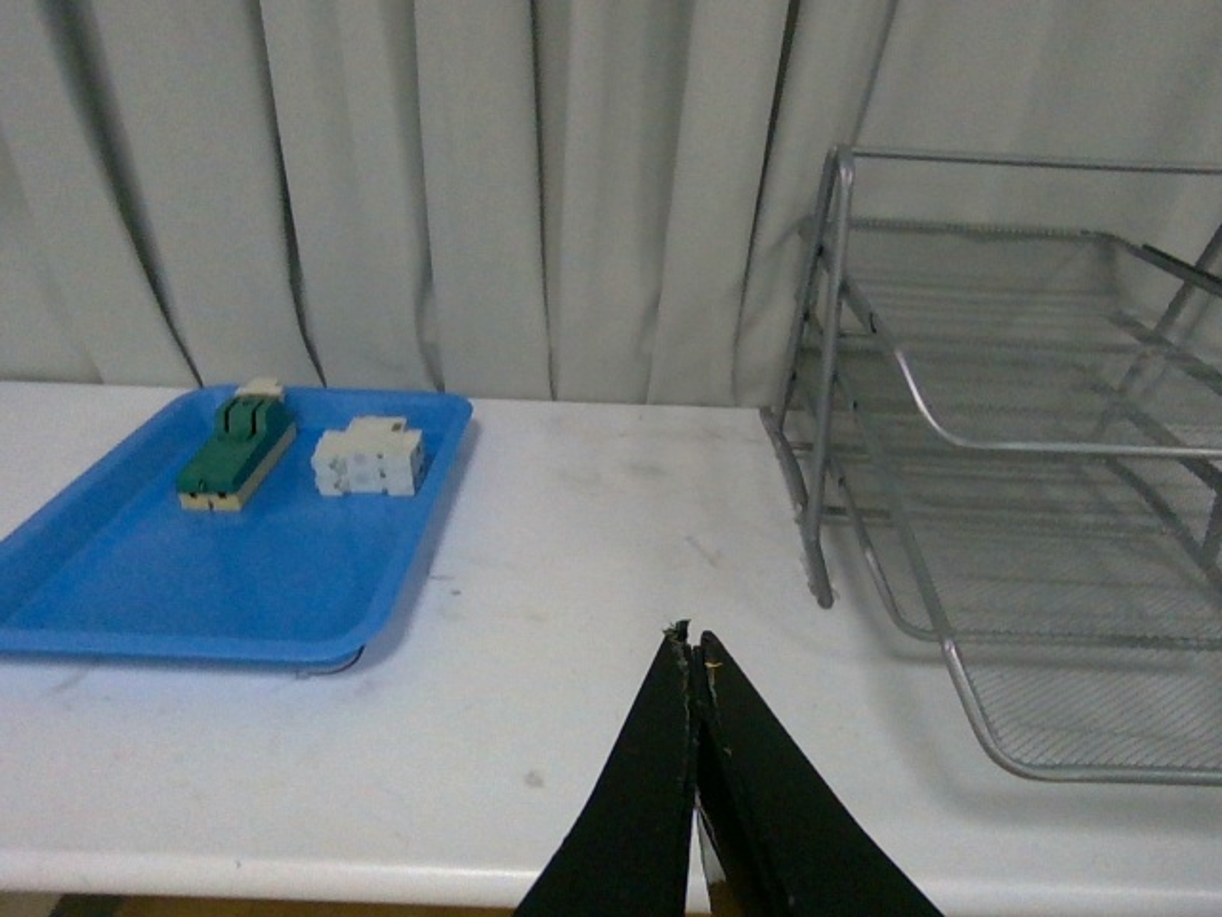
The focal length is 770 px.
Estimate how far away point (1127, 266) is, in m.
0.64
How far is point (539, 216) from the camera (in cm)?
63.8
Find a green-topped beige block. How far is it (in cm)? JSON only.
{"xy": [235, 442], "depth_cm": 61.1}
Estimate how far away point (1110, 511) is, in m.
0.60
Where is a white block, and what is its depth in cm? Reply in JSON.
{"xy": [369, 459], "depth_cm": 58.3}
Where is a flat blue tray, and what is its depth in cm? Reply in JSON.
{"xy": [115, 595], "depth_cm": 49.2}
